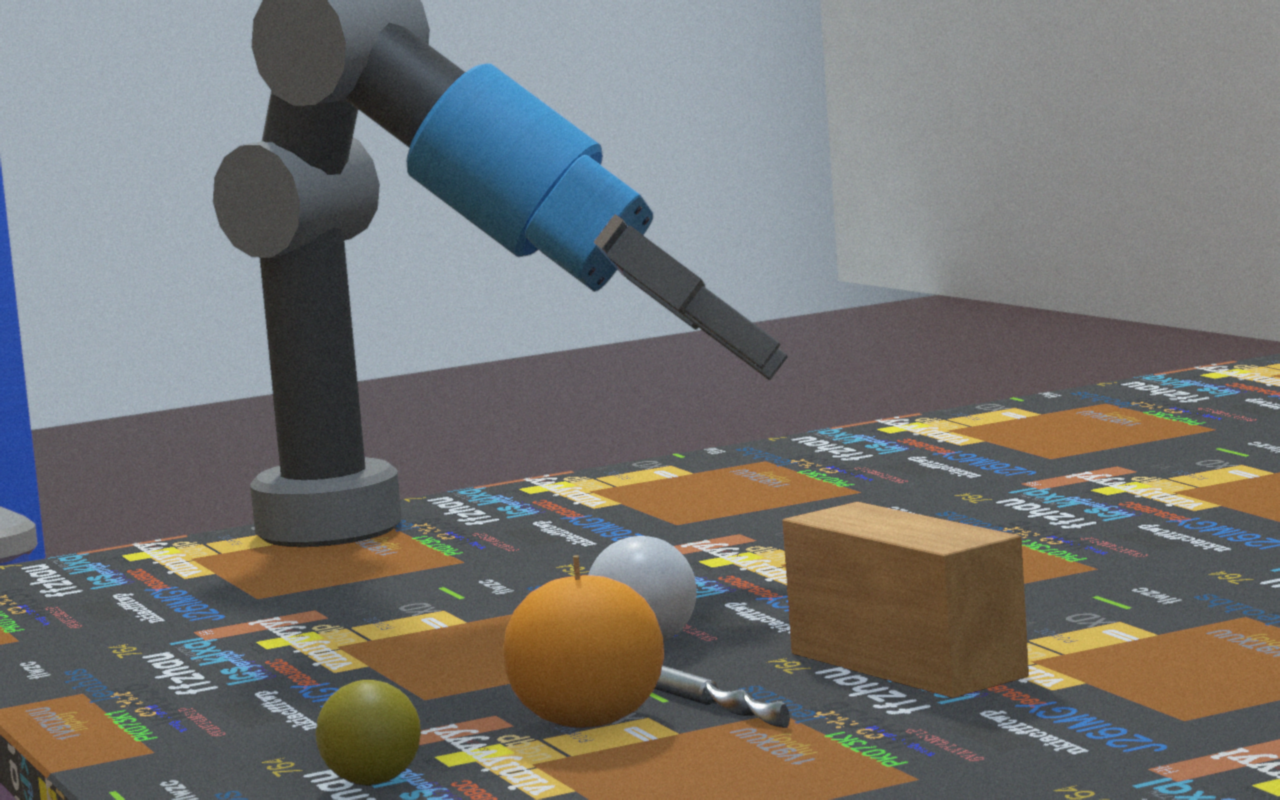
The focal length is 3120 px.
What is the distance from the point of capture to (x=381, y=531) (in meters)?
1.736

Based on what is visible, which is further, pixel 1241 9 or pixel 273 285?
pixel 1241 9

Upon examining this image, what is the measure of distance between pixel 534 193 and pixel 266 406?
4466 millimetres

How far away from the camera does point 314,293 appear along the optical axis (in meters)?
1.714

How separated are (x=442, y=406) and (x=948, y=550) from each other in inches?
178.10

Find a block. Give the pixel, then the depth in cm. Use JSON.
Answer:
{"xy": [907, 598], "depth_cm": 134.9}

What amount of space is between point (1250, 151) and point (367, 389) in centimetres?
174.4

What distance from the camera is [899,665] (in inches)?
53.61

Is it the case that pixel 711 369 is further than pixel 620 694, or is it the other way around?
pixel 711 369

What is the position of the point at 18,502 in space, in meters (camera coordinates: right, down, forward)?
(-0.801, 0.132, 4.026)

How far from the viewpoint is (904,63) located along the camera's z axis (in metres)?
6.688

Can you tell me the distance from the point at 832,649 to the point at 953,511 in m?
0.308

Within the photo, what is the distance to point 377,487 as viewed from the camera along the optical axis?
173.0 cm

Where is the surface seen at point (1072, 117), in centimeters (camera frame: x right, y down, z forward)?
(86.5, -56.5, 624.2)

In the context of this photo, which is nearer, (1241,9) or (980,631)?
(980,631)

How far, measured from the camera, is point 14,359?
3999mm

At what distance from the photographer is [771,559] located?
1613mm

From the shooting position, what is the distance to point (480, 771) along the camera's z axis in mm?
1283
